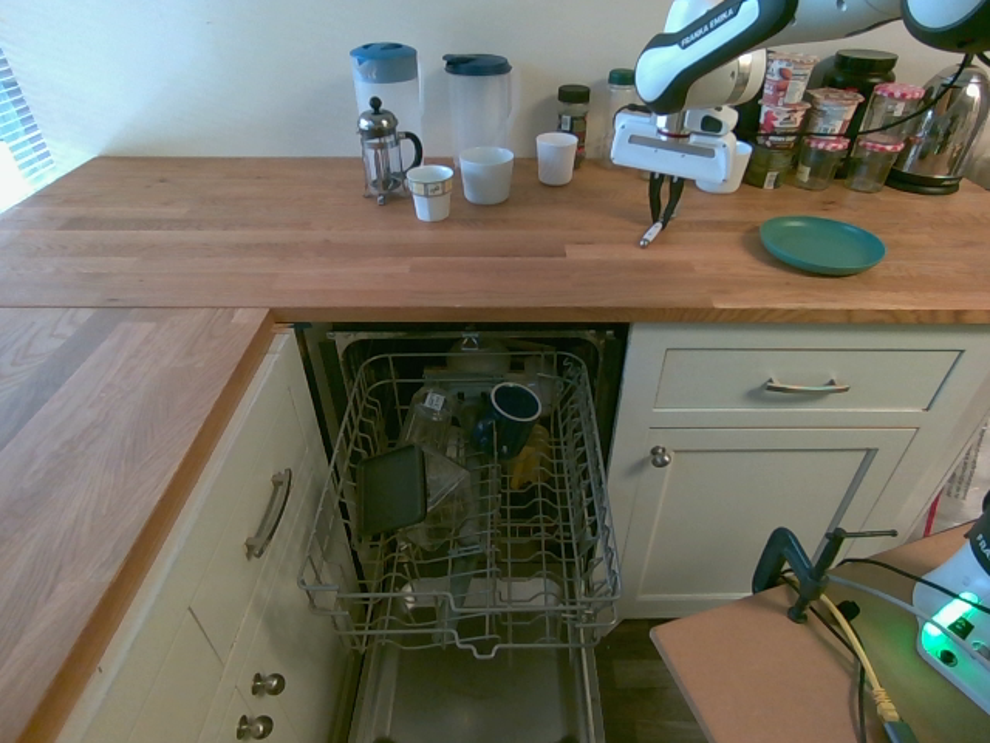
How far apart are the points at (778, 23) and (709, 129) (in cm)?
27.9
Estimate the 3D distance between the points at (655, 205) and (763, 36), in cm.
40.1
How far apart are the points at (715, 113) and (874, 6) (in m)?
0.33
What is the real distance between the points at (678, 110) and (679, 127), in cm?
11.8
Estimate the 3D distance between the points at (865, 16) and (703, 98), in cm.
22.5
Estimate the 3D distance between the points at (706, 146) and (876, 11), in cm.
35.9
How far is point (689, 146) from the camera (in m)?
0.97
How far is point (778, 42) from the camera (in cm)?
66.7
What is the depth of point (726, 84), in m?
0.81
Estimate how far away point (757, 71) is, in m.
0.81
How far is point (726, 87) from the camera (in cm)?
80.9
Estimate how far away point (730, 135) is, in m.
0.94
